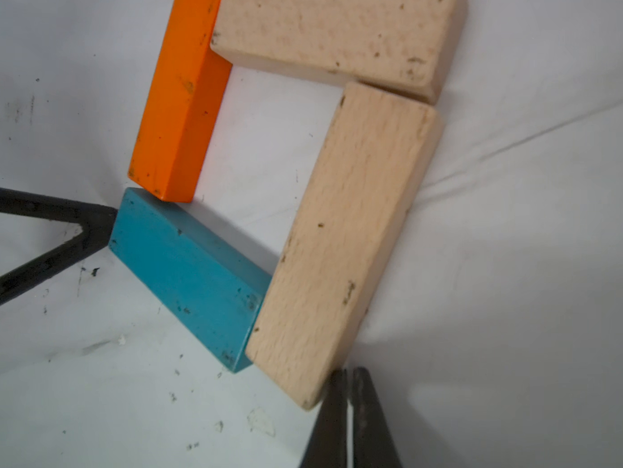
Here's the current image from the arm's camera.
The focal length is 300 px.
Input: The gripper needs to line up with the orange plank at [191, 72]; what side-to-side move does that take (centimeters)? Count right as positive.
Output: -6.3
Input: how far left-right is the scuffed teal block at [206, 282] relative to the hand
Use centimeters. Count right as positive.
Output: -5.2
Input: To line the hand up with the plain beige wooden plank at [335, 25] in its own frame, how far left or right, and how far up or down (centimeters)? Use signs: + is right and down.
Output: -0.5, -9.6
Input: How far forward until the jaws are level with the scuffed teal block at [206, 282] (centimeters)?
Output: 2.6
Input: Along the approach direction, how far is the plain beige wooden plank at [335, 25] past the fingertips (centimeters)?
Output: 4.5
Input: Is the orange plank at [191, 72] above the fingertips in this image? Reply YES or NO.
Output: YES
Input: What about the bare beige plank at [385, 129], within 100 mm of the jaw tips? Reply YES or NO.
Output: YES
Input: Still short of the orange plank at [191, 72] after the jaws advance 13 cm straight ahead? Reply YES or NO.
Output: NO
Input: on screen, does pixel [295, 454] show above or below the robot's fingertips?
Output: below
